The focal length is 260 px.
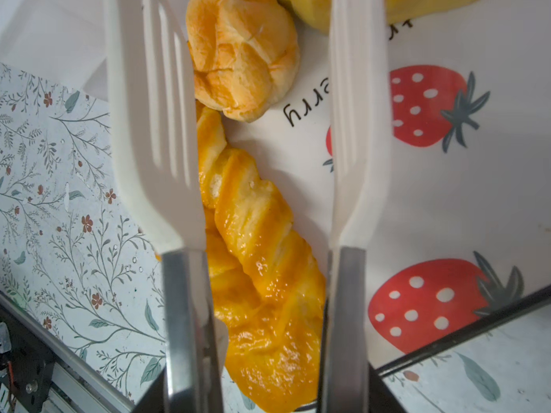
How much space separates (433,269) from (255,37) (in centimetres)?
16.7

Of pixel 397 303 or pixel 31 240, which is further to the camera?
pixel 31 240

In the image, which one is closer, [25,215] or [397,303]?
[397,303]

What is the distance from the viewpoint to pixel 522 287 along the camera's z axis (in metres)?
0.14

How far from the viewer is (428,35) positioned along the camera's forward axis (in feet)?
0.53

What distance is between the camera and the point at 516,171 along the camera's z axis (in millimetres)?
146

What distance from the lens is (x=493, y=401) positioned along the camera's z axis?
0.499 feet

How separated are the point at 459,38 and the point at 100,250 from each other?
1.134 feet

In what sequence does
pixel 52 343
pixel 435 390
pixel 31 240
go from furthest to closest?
pixel 31 240 → pixel 52 343 → pixel 435 390

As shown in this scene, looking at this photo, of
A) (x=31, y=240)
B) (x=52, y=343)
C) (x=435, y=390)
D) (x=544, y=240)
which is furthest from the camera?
(x=31, y=240)

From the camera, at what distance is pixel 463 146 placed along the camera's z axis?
0.16 meters

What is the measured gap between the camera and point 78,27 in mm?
175

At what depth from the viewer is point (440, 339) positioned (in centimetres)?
14.8

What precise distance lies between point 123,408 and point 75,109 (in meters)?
0.30

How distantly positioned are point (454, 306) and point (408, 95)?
4.74 inches

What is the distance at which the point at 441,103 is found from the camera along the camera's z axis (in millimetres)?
160

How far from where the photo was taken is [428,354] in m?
0.15

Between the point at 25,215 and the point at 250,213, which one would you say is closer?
the point at 250,213

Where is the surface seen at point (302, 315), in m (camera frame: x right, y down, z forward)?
(0.015, 0.057, 0.151)

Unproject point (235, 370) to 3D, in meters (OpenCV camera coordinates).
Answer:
(-0.025, 0.093, 0.162)

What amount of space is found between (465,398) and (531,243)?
3.54 inches

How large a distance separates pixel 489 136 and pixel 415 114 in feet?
0.13

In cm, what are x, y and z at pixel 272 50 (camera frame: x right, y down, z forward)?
(-0.2, -8.9, 15.9)
